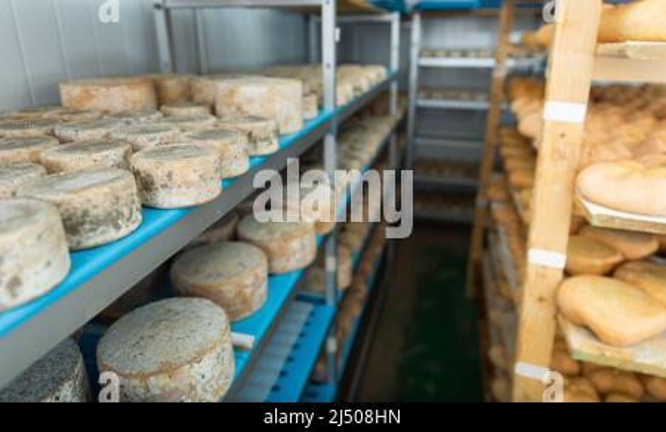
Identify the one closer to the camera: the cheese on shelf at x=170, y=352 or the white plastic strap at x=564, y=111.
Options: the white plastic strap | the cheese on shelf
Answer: the cheese on shelf
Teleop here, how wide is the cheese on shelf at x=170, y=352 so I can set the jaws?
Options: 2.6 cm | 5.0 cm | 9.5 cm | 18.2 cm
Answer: 18.2 cm
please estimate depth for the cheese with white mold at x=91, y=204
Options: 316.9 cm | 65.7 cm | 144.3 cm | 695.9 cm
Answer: 65.7 cm
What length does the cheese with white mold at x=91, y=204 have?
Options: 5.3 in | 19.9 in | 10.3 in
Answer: 5.3 in
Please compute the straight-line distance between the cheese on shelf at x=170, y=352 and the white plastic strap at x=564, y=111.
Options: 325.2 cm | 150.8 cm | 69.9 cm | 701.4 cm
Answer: 69.9 cm
